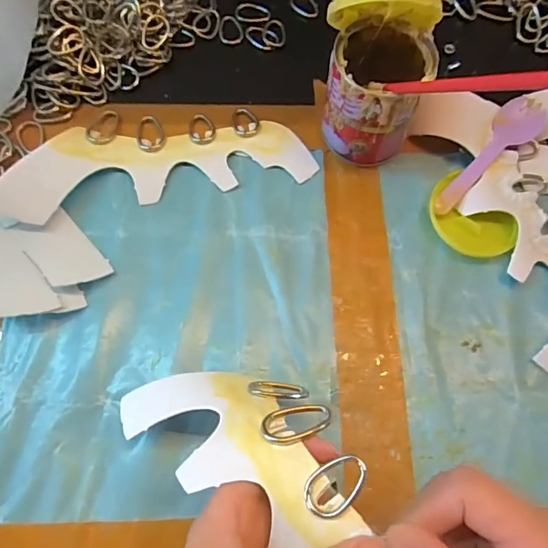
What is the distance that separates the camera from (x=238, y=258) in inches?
12.37

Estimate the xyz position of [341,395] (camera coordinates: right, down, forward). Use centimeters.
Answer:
(4.2, 7.6, 28.0)

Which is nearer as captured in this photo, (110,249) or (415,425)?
(415,425)

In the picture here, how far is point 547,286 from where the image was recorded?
0.993 ft

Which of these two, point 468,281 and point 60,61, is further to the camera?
point 60,61

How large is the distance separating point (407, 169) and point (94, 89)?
246 millimetres

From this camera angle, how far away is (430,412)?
27.6cm

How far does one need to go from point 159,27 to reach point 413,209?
246mm

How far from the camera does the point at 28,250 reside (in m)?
0.310

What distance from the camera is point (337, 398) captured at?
0.279 metres

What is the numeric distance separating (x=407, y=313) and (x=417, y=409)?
62mm

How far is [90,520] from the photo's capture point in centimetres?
25.4

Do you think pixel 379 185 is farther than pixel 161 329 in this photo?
Yes

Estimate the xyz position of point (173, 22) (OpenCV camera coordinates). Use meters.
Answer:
(-0.080, -0.200, 0.379)

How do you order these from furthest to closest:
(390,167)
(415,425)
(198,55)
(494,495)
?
(198,55)
(390,167)
(415,425)
(494,495)

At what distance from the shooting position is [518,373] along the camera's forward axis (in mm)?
284

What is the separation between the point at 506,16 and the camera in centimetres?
39.2

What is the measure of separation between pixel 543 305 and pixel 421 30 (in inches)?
7.65

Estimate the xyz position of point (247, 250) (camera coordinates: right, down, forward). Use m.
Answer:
(-0.018, -0.015, 0.316)

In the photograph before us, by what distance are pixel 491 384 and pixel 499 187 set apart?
13.5 cm

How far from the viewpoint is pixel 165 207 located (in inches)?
12.95

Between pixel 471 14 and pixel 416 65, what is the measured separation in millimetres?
134

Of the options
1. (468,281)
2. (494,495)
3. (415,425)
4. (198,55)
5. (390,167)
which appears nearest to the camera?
(494,495)
